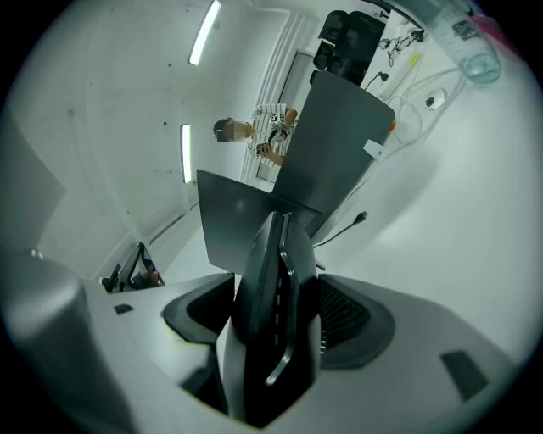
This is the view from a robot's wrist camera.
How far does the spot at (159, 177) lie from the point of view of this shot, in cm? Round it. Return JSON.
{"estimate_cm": 212}
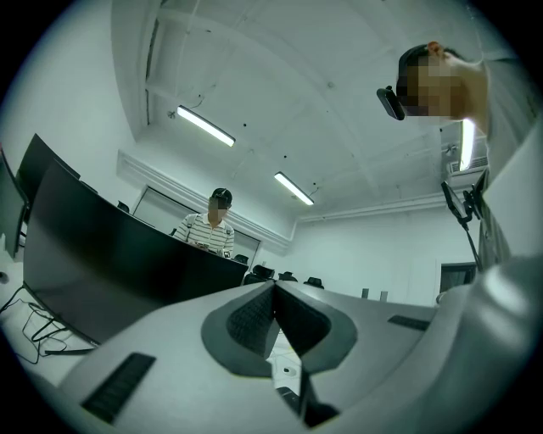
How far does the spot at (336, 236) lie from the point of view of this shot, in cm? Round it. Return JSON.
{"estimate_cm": 317}
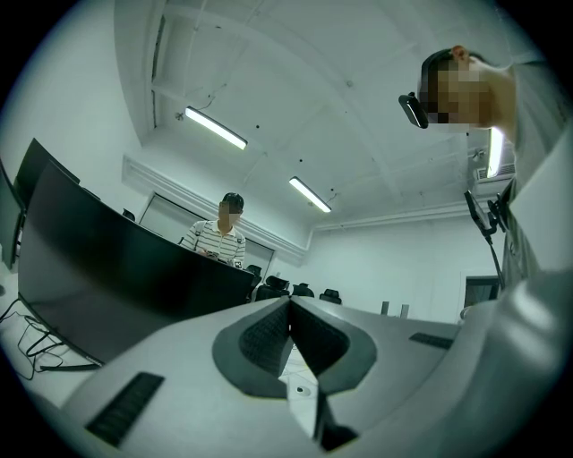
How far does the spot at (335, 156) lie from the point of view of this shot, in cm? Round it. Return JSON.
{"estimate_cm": 229}
